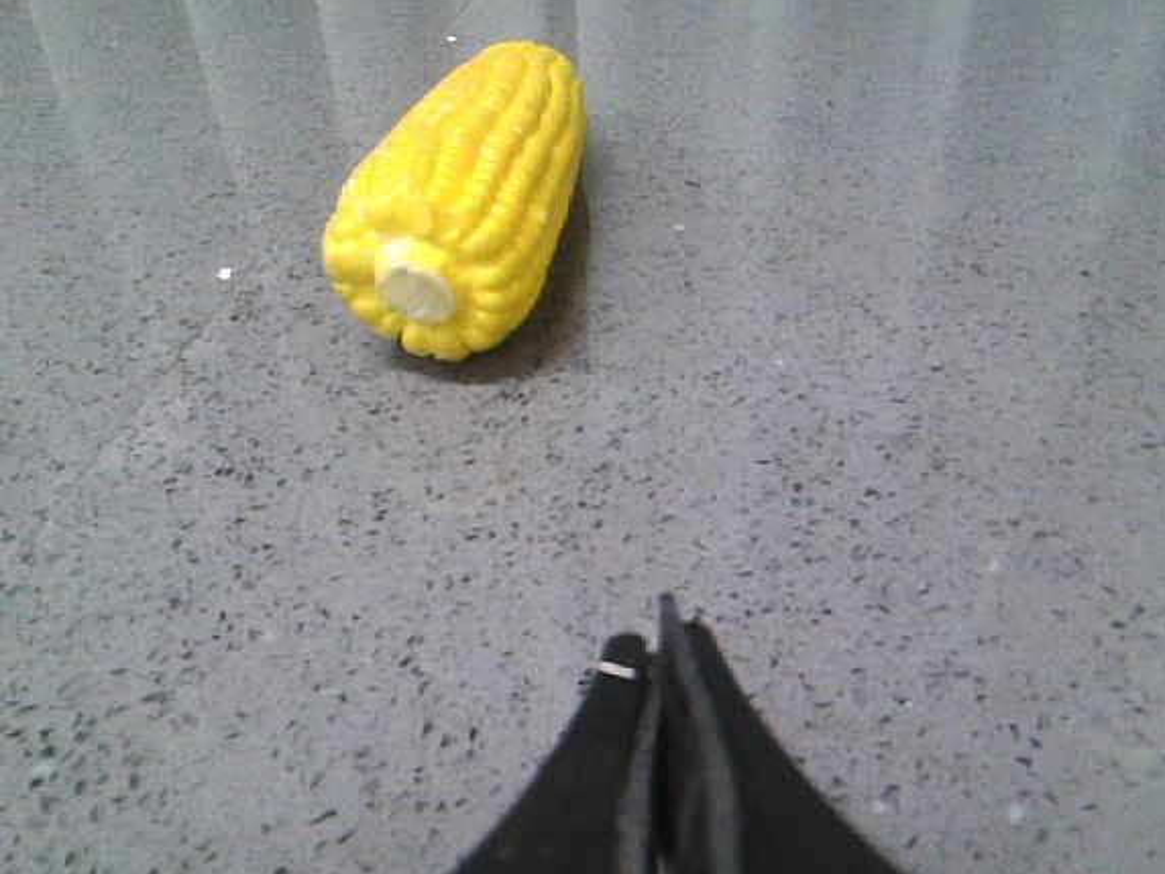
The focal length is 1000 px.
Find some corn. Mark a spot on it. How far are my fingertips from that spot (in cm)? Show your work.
Where the fingertips would meet: at (671, 708), depth ≈ 11.7 cm
Corn: at (445, 223), depth ≈ 22.0 cm
Forward = object depth - fingertip depth = 22.0 - 11.7 = 10.3 cm
Right of the fingertips ≈ -4.7 cm
Down from the fingertips ≈ -7.8 cm
Total distance = √(forward² + right² + down²) = √(10.3² + (-4.7)² + (-7.8)²) = 13.7 cm
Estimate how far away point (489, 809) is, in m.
0.149
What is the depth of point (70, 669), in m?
0.170
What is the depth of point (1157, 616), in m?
0.182
